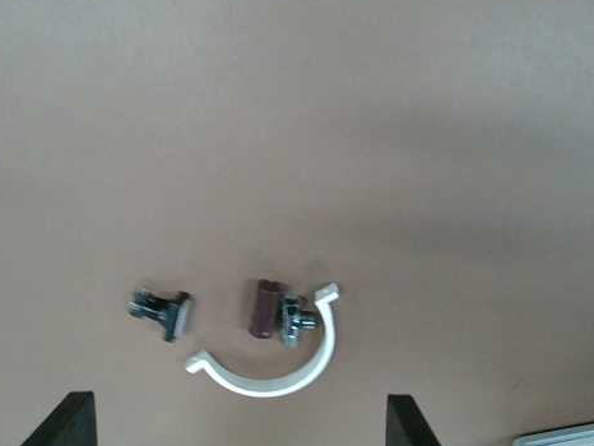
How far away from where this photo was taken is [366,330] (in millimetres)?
588

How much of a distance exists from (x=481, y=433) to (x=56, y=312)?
1.816 feet

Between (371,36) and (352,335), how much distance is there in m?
0.33

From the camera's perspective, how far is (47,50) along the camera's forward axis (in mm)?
474

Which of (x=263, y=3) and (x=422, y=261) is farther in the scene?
(x=422, y=261)

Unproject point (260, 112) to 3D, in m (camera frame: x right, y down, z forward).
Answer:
(-0.037, -0.112, 0.503)

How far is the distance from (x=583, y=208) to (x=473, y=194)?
12.4cm

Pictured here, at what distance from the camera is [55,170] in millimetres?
511

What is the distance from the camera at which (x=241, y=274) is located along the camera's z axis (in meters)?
0.56

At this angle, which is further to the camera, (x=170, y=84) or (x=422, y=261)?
(x=422, y=261)

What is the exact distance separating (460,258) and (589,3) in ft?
0.91

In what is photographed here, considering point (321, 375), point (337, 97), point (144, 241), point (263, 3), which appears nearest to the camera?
point (263, 3)

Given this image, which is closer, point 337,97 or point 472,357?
point 337,97

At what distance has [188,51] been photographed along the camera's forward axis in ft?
1.58

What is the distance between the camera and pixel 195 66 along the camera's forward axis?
1.595 feet

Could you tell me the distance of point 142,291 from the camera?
55.6cm

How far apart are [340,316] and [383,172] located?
0.18 m

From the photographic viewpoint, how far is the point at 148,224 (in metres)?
0.54

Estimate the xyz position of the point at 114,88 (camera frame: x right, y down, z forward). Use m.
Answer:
(-0.184, -0.135, 0.488)

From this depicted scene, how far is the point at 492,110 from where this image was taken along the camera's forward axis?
20.28 inches

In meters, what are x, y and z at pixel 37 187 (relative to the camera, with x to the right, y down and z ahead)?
(-0.279, -0.038, 0.516)

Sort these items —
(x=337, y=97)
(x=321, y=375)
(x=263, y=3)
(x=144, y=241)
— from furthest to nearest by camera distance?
(x=321, y=375) → (x=144, y=241) → (x=337, y=97) → (x=263, y=3)

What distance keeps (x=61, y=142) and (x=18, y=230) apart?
0.12 metres
